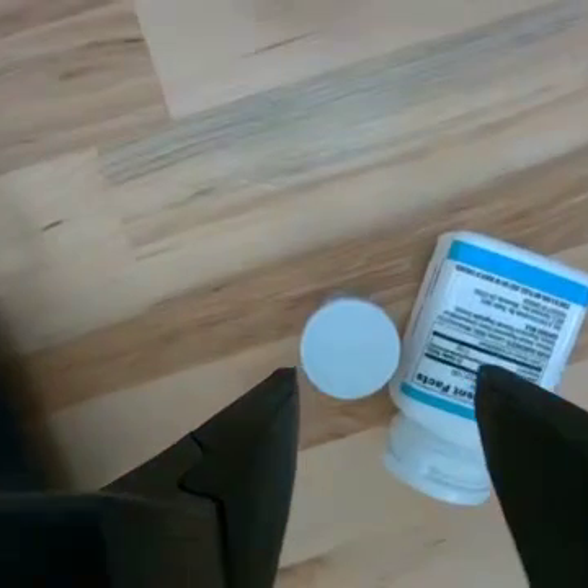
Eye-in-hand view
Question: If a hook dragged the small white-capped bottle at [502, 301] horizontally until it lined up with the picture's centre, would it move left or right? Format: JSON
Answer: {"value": "left"}

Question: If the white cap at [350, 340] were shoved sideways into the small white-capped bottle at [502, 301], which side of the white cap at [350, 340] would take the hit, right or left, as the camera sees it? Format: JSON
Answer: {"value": "right"}

